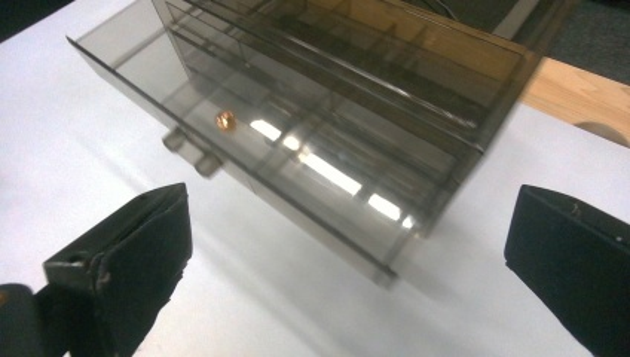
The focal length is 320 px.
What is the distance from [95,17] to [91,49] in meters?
0.234

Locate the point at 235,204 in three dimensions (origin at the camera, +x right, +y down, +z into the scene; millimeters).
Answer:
(-59, 20, 243)

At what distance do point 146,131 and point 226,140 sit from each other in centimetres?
7.6

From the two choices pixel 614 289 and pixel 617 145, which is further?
pixel 617 145

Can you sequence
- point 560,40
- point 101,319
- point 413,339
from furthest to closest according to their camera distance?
1. point 560,40
2. point 413,339
3. point 101,319

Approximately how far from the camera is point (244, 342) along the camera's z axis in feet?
0.645

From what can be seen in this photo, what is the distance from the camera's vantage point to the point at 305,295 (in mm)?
209

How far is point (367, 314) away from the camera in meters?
0.201

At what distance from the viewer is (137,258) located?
6.5cm

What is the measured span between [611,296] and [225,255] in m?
0.203

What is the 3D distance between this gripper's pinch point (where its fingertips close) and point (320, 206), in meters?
0.125

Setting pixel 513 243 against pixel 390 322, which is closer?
pixel 513 243

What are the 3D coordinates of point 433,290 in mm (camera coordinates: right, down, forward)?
(76, 72, 206)

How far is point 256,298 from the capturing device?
209 millimetres

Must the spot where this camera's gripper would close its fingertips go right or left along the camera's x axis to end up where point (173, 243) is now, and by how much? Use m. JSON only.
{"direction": "left", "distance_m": 0.043}

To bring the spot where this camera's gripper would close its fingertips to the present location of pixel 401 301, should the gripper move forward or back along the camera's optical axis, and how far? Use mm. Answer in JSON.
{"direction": "forward", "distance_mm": 91}

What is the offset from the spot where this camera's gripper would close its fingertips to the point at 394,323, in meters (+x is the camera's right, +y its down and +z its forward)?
(0.040, 0.083, 0.085)

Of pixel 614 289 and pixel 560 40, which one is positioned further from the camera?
pixel 560 40

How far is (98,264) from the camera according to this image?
0.181 feet

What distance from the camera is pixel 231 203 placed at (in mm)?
244

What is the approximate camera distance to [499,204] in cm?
23.2

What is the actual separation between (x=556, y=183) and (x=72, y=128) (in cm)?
40.5

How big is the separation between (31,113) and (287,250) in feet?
0.924

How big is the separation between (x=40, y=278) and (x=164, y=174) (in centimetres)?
10.7

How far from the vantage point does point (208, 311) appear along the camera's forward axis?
0.678ft

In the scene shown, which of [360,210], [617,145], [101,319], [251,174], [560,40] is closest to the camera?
[101,319]

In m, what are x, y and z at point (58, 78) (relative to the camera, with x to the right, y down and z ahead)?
(-0.259, -0.101, 0.324)
